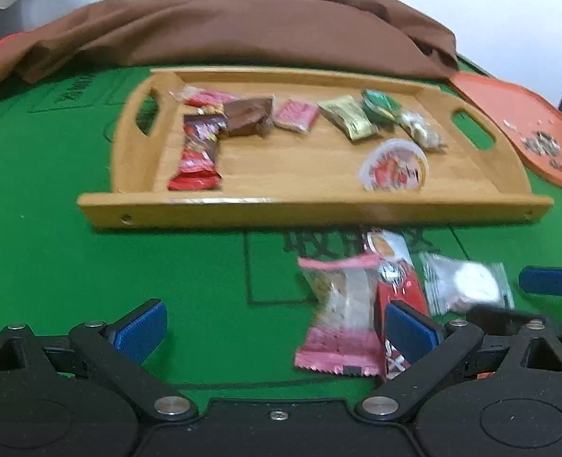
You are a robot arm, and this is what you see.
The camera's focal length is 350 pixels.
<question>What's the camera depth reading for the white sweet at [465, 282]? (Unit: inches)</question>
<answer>Somewhere near 7.4 in.</answer>
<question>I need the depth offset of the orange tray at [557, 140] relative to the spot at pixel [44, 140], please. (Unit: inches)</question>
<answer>5.1 in more distance.</answer>
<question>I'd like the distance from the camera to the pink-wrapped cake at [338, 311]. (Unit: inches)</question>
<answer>Looks like 6.6 in.</answer>
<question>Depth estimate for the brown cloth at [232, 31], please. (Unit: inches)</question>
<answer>Estimated at 18.1 in.</answer>
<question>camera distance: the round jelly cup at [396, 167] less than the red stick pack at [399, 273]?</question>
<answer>nope</answer>
